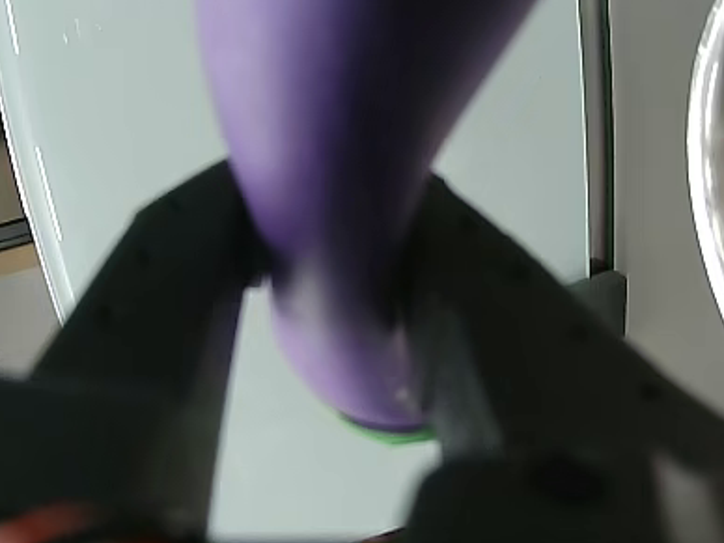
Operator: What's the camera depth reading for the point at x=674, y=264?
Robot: Around 498mm
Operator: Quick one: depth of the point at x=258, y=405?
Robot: Around 541mm
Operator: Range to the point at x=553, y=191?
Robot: Around 537mm
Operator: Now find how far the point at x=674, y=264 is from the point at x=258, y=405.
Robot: Around 294mm
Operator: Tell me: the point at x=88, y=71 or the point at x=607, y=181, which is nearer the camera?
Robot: The point at x=88, y=71
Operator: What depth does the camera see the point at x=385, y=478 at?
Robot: Around 594mm
